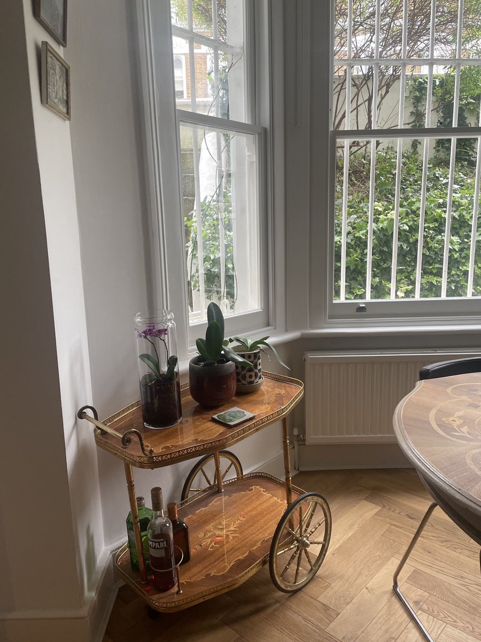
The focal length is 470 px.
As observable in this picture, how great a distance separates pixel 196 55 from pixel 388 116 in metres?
1.00

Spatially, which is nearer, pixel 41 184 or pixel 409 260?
pixel 41 184

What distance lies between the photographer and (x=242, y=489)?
200cm

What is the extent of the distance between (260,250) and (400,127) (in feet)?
3.07

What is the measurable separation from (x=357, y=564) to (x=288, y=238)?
1447 millimetres

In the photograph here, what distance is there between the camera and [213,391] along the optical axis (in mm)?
1593

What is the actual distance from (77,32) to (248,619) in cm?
198

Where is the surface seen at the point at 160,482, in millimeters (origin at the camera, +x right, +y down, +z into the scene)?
(-319, 643, 1882)

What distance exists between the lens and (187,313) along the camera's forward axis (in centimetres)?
195

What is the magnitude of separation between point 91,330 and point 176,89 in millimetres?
1075

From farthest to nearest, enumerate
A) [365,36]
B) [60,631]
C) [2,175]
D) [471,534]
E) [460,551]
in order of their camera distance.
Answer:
[365,36], [460,551], [60,631], [2,175], [471,534]

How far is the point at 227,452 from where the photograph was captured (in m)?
2.08

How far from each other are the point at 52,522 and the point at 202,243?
1.23 metres

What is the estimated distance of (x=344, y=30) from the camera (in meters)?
2.28

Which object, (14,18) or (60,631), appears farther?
(60,631)

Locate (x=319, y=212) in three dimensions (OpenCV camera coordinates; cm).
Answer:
(39, -53, 231)

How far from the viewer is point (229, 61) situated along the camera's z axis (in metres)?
2.12

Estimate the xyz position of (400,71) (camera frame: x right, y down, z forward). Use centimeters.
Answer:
(78, -122, 231)

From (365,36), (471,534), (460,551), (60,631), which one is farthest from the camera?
(365,36)

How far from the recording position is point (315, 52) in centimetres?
219

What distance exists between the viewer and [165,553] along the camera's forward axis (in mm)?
1449

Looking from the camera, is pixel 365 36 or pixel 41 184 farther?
pixel 365 36

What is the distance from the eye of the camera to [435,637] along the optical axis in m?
1.51
